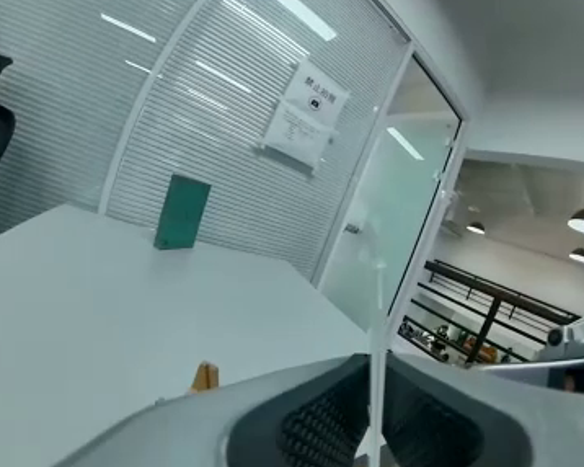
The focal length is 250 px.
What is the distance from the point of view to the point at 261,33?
104.1cm

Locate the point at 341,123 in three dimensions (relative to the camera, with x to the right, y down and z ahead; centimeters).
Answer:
(25.6, -63.3, 132.7)

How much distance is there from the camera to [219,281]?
806 millimetres

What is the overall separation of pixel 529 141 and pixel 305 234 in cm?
198.0

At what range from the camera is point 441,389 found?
6.4 centimetres

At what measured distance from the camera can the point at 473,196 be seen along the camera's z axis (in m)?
4.547

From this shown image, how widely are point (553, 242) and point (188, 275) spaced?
6.430 meters

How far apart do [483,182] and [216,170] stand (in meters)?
5.389

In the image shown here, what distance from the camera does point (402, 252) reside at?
1.944 m

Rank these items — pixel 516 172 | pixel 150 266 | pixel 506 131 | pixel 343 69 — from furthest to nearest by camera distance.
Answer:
pixel 516 172 → pixel 506 131 → pixel 343 69 → pixel 150 266

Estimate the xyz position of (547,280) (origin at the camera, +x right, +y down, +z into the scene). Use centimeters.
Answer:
(544.4, 108.9, 342.2)

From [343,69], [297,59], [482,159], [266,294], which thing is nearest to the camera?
[266,294]

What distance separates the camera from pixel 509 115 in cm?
151.9

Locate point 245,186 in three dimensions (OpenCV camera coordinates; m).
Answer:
(-0.226, -0.220, 1.223)

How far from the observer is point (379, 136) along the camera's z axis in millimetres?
1451

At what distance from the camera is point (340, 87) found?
1.247m

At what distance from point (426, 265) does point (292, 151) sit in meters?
1.697

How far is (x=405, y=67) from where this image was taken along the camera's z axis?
1.372m

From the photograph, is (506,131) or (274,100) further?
(506,131)

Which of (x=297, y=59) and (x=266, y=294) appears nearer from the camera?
(x=266, y=294)

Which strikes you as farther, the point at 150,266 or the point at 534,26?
the point at 534,26

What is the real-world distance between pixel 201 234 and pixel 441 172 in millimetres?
1944

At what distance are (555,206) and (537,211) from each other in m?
0.461
